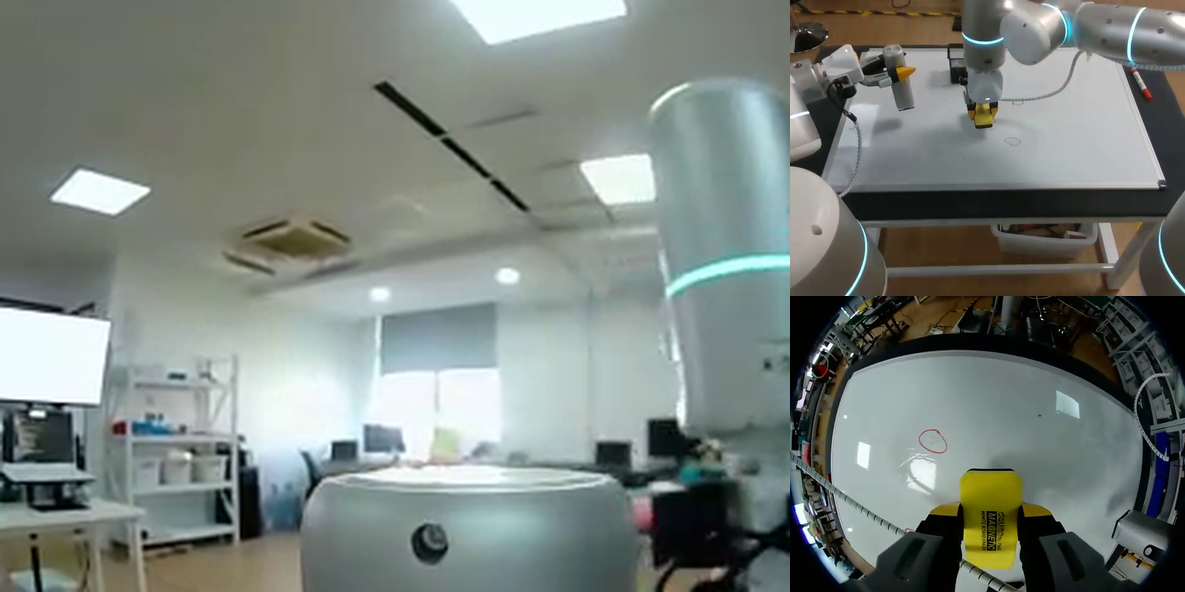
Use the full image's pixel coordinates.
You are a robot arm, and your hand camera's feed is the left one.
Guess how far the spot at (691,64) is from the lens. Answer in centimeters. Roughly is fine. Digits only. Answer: 213
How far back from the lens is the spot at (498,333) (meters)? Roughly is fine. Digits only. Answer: 5.42
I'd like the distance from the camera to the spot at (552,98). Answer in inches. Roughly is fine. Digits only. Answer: 102
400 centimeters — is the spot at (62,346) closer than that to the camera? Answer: yes
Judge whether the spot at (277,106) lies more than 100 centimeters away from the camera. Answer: yes
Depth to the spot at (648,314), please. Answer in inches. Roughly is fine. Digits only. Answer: 188
